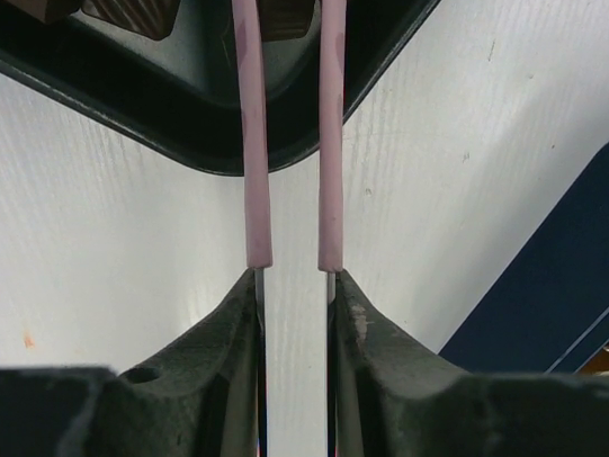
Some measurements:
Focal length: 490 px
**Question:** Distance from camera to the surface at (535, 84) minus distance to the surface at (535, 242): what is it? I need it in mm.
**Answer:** -44 millimeters

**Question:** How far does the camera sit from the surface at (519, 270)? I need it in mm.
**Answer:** 236 millimeters

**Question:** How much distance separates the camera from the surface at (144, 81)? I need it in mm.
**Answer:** 154 millimeters

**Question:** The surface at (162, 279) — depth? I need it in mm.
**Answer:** 212 millimeters

